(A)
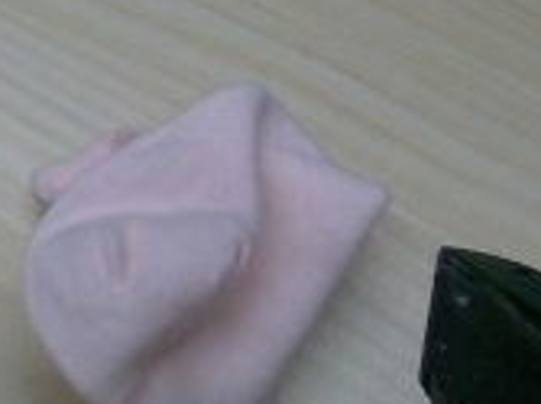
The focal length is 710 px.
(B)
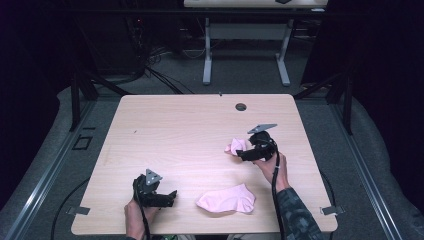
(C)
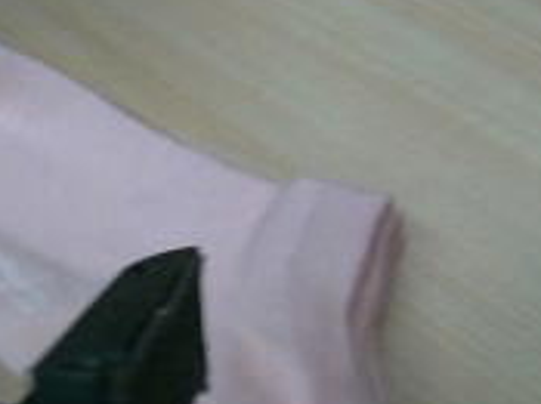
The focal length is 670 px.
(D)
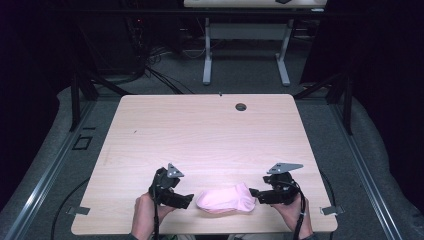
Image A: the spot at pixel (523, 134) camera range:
216 millimeters.
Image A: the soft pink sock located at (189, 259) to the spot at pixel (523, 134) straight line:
119 millimeters.
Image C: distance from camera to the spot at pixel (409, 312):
165 millimeters.
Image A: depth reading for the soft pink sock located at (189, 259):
138 millimeters.
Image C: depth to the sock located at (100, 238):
197 millimeters.
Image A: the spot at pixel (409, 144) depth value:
209 millimeters.
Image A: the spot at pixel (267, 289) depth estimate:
157 millimeters.
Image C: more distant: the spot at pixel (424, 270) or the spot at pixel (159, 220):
The spot at pixel (159, 220).
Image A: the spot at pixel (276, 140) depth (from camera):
172 millimeters.
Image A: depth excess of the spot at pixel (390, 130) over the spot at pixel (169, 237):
72 millimeters.
